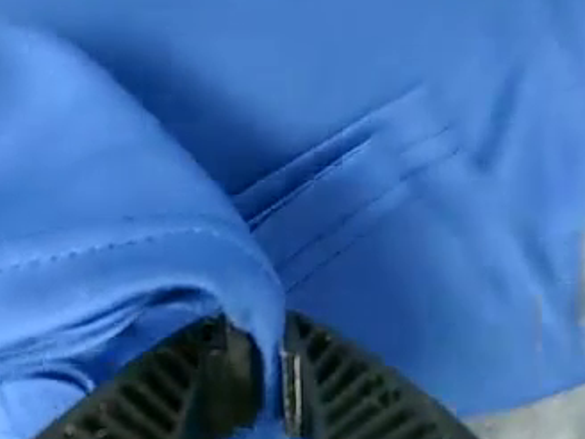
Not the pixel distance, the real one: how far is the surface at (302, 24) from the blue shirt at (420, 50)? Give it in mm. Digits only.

31

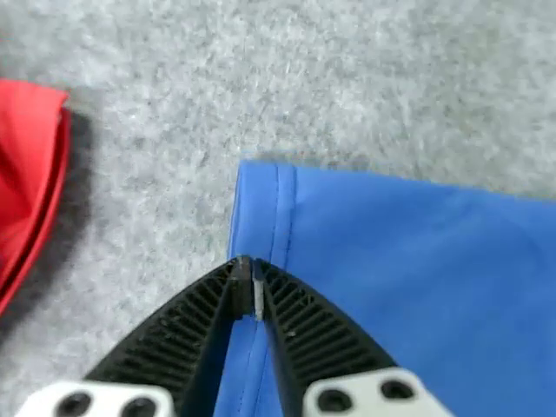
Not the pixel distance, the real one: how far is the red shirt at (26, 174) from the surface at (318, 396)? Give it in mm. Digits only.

114

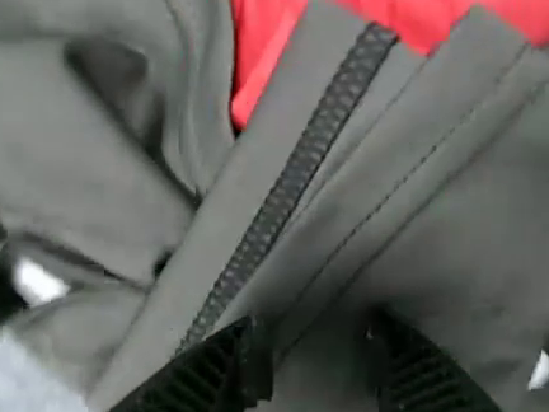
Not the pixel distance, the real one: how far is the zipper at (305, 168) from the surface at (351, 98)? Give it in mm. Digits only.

19

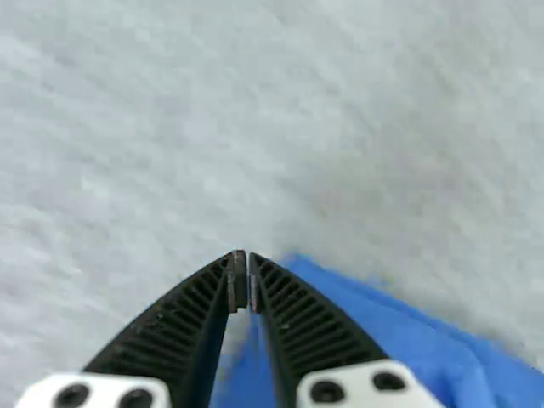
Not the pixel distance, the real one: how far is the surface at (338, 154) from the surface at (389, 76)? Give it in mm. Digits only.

45

